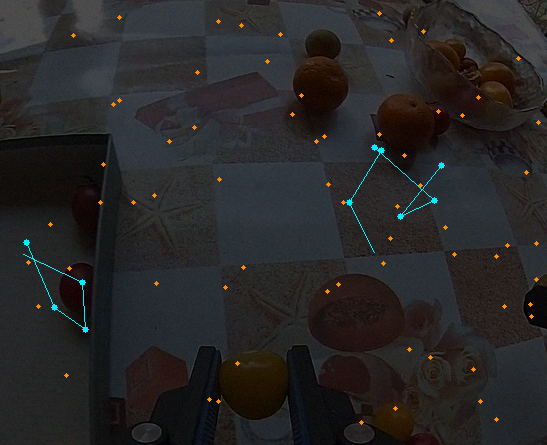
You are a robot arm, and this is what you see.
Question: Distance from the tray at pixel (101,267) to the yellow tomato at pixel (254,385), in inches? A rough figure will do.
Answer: 4 inches

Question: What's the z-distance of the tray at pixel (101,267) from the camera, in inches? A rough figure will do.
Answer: 6 inches

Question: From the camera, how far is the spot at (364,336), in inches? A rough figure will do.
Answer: 8 inches

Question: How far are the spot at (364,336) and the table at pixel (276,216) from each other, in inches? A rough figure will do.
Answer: 3 inches

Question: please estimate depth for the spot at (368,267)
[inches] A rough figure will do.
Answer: 8 inches

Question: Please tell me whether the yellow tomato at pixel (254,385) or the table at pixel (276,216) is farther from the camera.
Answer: the table

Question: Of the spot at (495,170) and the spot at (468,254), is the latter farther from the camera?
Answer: no

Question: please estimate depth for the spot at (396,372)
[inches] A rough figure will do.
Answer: 7 inches

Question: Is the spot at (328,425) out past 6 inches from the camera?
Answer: no

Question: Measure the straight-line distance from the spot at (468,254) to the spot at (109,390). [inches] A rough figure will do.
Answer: 9 inches

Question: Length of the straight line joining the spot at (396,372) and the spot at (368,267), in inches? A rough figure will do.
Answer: 2 inches

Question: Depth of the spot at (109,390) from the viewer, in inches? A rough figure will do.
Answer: 6 inches

